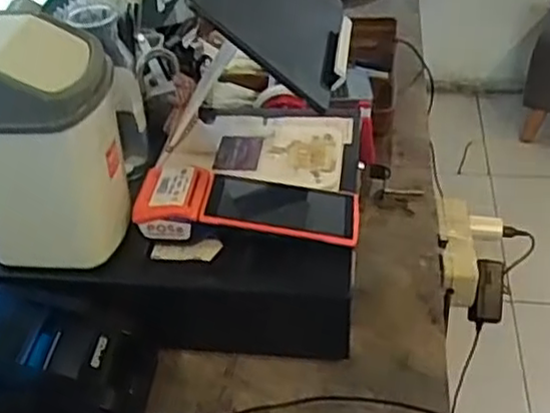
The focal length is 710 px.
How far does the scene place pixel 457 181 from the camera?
248.8cm

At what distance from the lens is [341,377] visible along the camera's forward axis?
2.247 feet

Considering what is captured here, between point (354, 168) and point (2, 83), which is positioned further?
point (354, 168)

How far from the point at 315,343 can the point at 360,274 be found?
141 millimetres

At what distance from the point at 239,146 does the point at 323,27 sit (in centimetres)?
15.9

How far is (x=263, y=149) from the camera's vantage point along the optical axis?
0.808 m

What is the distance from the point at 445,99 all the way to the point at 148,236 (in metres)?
2.059

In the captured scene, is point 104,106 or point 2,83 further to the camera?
point 104,106

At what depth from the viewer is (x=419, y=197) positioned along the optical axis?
2.971 feet

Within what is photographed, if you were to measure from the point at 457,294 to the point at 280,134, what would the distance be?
280mm

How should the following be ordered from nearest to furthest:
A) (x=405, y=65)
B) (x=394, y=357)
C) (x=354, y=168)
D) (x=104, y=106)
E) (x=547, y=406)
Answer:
(x=104, y=106) < (x=394, y=357) < (x=354, y=168) < (x=405, y=65) < (x=547, y=406)

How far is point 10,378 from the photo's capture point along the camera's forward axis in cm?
59.1

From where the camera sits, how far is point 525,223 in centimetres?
242.7

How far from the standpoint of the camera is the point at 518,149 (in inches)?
94.93

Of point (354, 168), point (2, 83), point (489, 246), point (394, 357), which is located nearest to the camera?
point (2, 83)

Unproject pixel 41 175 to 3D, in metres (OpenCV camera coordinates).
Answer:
(-0.207, -0.027, 0.622)

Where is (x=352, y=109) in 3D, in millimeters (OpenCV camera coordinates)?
(96, -121, 890)

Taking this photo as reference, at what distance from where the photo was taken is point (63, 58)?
0.642 metres

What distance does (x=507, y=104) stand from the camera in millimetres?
2770

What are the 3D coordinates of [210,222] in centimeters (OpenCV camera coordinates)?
(-6.1, 1.5, 67.1)

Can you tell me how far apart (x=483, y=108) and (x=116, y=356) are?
2274 millimetres

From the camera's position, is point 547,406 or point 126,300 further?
point 547,406

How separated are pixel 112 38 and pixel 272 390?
1.276 feet
